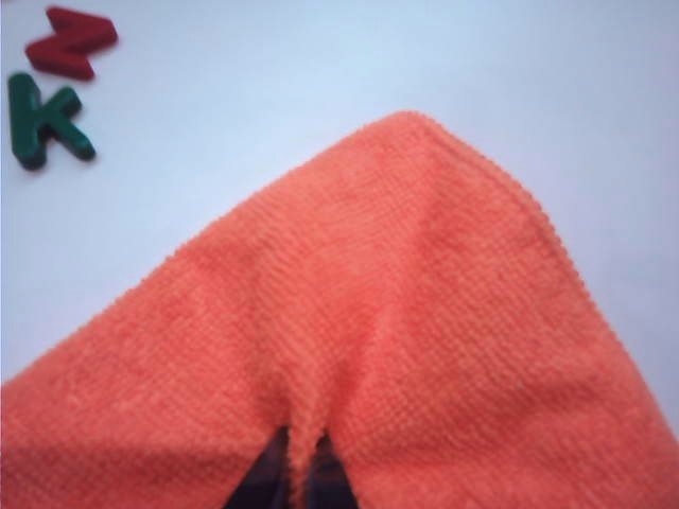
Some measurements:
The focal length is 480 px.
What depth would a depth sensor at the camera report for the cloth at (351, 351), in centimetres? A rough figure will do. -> 11 centimetres.
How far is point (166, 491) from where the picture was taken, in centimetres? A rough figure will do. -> 10 centimetres.
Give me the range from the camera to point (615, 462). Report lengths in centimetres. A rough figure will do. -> 11 centimetres.
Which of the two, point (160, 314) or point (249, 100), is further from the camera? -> Point (249, 100).
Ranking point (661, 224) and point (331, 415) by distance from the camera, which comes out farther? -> Point (661, 224).
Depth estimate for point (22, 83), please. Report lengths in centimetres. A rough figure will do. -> 15 centimetres.
